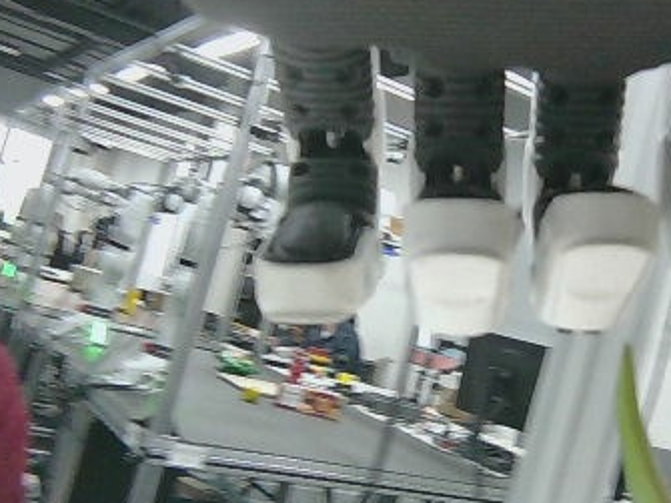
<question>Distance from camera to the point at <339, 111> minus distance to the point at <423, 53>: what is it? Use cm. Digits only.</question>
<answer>5.7</answer>
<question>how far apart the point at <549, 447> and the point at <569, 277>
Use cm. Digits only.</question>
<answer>48.0</answer>
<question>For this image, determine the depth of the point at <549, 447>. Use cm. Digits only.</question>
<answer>59.9</answer>
